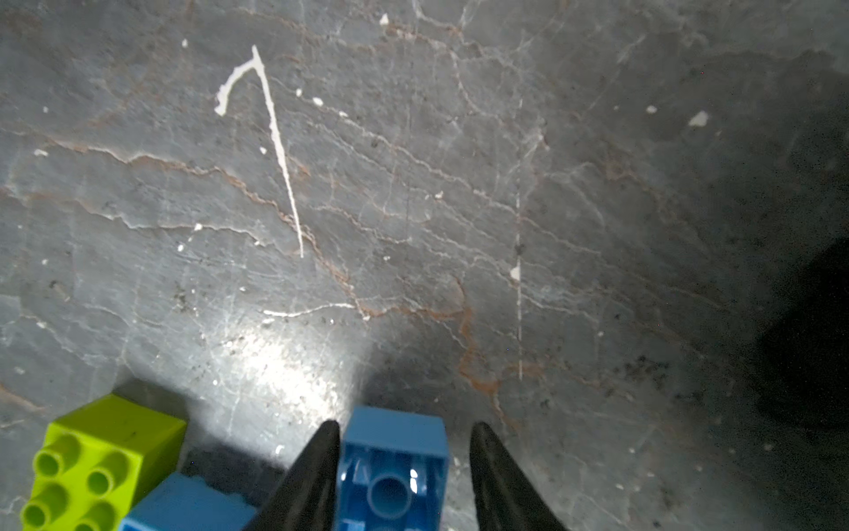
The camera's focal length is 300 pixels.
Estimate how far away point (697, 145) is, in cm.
10.1
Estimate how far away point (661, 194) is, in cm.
10.2
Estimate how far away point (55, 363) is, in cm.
11.2
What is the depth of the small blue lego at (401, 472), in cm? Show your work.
True size ≈ 3.0 cm
Edges: (339, 467), (447, 477)
Size in the image = √((447 - 339)² + (477 - 467)²) = 108 px
Depth = focal length × true size / size in the image = 300 × 3.0 / 108 = 8.3 cm
